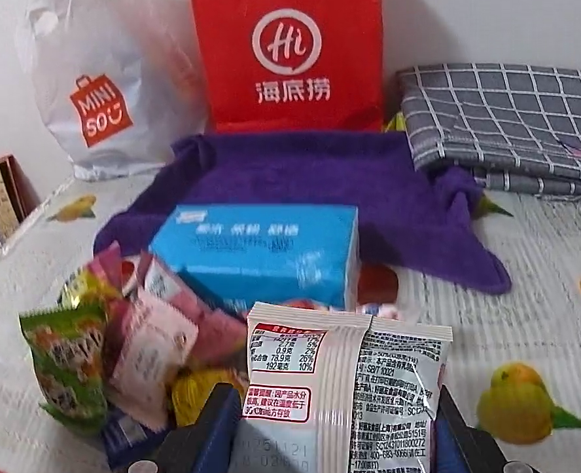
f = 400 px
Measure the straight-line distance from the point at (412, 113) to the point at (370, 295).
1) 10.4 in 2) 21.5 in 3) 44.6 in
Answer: 1
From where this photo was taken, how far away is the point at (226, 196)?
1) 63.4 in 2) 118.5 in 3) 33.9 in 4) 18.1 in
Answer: 4
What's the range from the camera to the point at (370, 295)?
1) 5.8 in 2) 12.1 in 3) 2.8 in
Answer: 2
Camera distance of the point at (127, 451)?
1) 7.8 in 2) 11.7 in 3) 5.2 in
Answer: 1
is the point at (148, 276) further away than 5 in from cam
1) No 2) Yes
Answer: 2
